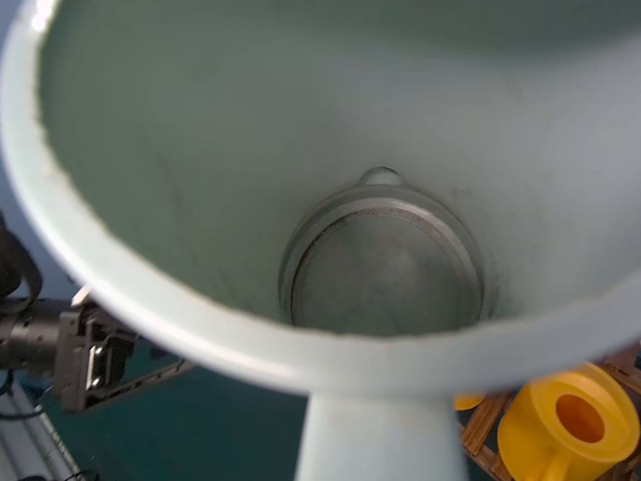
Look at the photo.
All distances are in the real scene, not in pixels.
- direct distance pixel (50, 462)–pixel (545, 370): 0.741 meters.
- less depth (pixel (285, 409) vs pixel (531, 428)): Pixel (531, 428).
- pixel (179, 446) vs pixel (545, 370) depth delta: 0.523 meters.
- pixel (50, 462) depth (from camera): 0.562 meters.
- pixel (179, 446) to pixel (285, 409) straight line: 0.171 meters.
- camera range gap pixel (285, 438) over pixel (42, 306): 0.240 meters.
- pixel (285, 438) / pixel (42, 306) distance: 0.388 meters.
